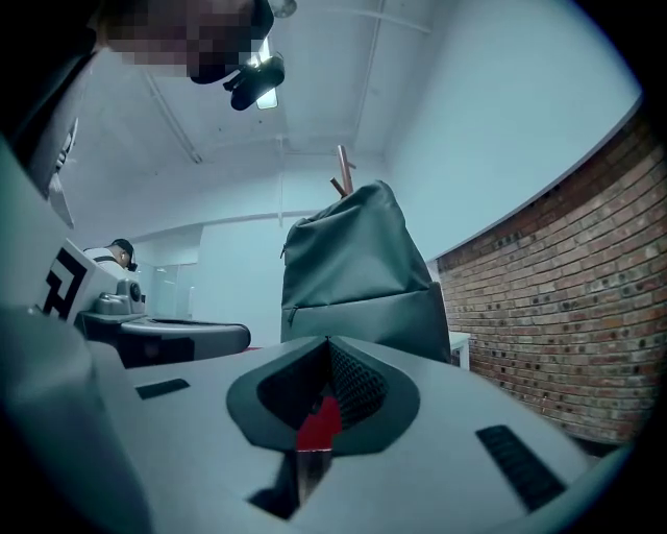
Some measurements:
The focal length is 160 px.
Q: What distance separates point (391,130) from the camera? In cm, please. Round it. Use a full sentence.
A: Measured from the camera, point (391,130) is 149 cm away.
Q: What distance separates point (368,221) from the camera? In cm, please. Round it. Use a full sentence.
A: Measured from the camera, point (368,221) is 29 cm away.
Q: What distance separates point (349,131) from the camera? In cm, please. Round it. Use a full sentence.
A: Measured from the camera, point (349,131) is 158 cm away.
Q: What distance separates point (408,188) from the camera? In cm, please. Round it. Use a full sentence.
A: Measured from the camera, point (408,188) is 149 cm away.
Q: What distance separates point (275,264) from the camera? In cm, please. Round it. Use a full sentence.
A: Measured from the camera, point (275,264) is 145 cm away.
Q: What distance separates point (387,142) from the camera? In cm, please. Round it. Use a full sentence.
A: Measured from the camera, point (387,142) is 165 cm away.
